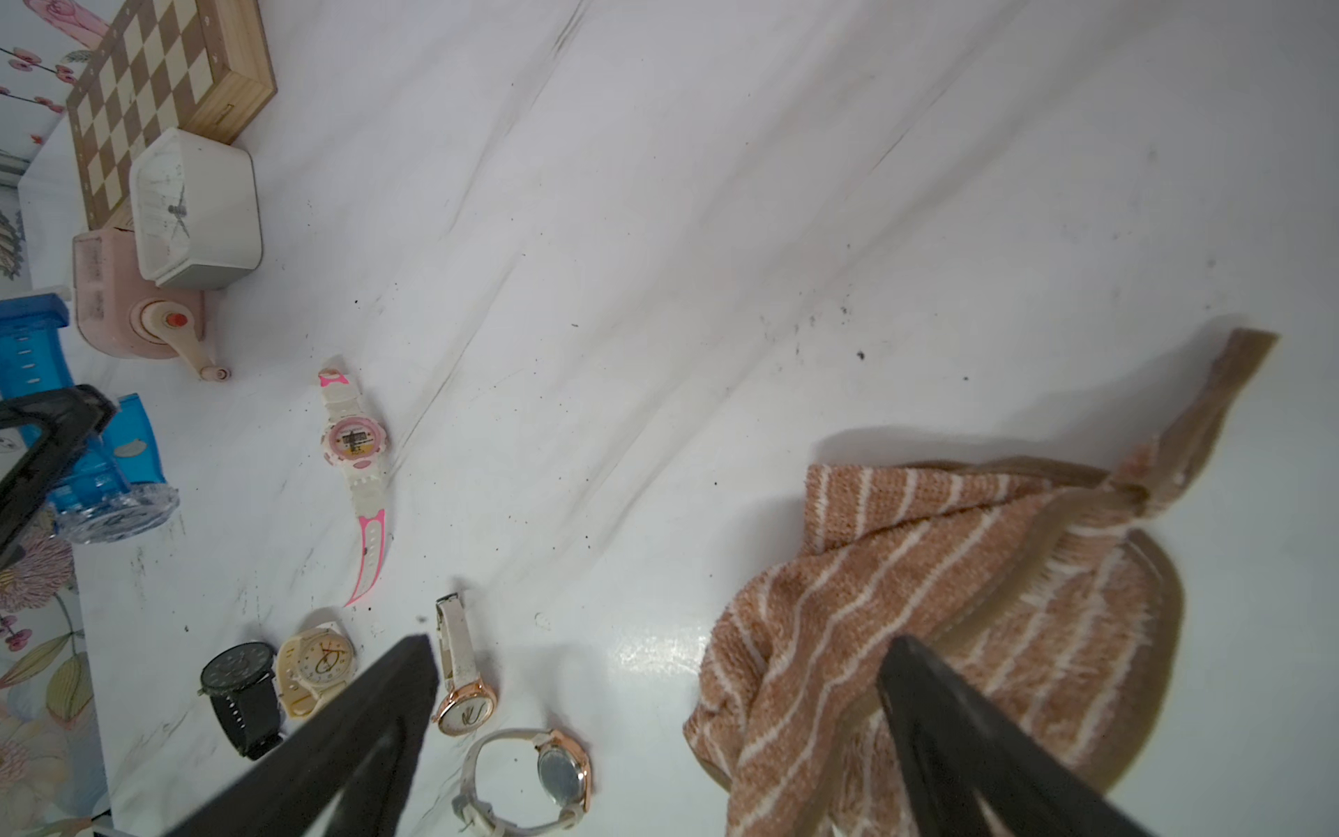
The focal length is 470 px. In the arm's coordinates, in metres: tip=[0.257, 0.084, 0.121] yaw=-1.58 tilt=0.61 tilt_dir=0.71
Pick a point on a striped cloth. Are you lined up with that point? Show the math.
Striped cloth: pixel (943, 580)
Going straight down, the gripper lands at: (767, 528)
Error right in the image ~ 0.060 m
Error up in the image ~ -0.003 m
Image right, in the arm's axes = (cos(yaw), sin(yaw)) = (cos(-1.58), sin(-1.58)) = (-0.009, -1.000)
Image up, in the arm's axes = (-sin(yaw), cos(yaw)) = (1.000, -0.009)
Move = error right * image right + error up * image up = 0.060 * (-0.009, -1.000) + (-0.003) * (1.000, -0.009) = (-0.004, -0.060) m
New position = tip + move = (0.257, 0.084) + (-0.004, -0.060) = (0.253, 0.024) m
Length of the move = sqrt((-0.004)**2 + (-0.060)**2) = 0.060 m
Lined up (within 0.02 m)? 0.060 >= 0.02, so no
